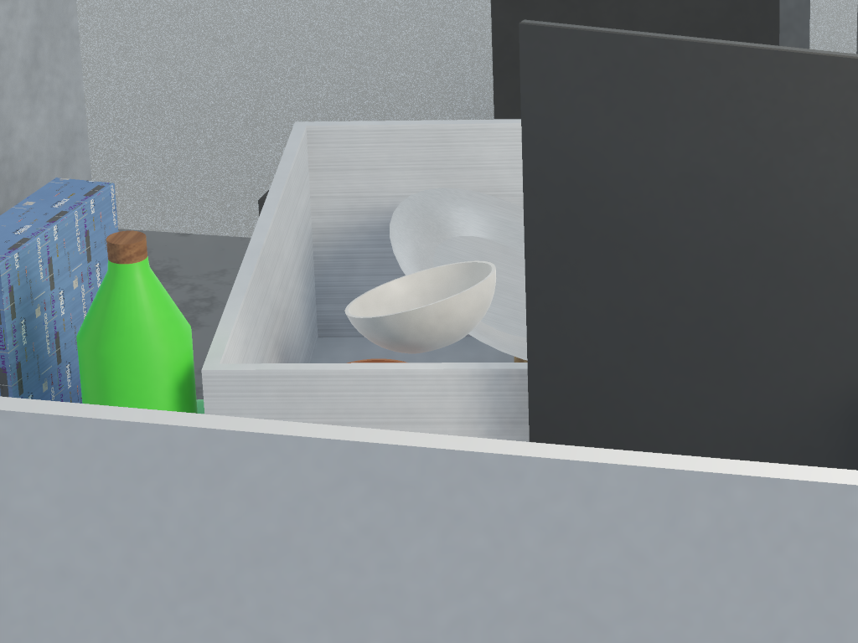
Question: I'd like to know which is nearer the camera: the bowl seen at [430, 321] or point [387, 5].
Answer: The bowl seen at [430, 321]

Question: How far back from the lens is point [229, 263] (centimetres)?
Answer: 296 centimeters

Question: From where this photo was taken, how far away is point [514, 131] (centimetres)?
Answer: 266 centimeters

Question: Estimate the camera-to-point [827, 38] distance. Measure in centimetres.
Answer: 640 centimeters

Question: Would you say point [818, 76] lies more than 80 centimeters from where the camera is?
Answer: Yes

